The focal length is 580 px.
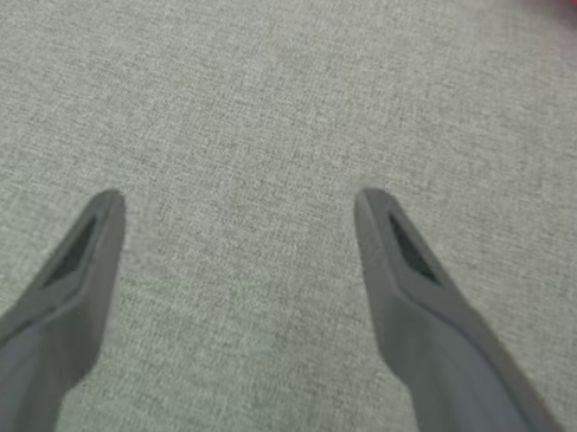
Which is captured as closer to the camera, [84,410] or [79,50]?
[84,410]

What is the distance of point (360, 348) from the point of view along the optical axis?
0.494ft

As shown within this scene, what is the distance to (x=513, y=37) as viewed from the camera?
21.7 centimetres

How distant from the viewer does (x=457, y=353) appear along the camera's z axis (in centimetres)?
7.6

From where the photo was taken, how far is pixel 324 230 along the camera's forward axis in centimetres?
16.4

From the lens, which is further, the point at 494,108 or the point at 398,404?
the point at 494,108

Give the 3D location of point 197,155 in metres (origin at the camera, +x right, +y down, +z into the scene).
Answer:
(-0.028, -0.018, 0.170)

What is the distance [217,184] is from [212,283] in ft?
0.10

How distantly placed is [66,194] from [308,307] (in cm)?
7.3

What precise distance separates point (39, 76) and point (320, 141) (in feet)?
0.31

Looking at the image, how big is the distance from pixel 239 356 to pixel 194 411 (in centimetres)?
1.6

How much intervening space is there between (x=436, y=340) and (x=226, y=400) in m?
0.08

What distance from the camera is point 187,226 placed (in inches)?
6.27

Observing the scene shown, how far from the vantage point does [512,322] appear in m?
0.16

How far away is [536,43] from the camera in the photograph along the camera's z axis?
21.7cm

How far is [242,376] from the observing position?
0.14 m

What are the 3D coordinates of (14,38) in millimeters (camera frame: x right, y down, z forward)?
(-94, -61, 185)

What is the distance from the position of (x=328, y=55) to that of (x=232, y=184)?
2.51 inches

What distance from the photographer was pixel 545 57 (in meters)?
0.21

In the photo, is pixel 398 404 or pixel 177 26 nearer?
pixel 398 404

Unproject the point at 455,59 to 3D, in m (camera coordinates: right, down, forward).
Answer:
(0.058, -0.055, 0.206)
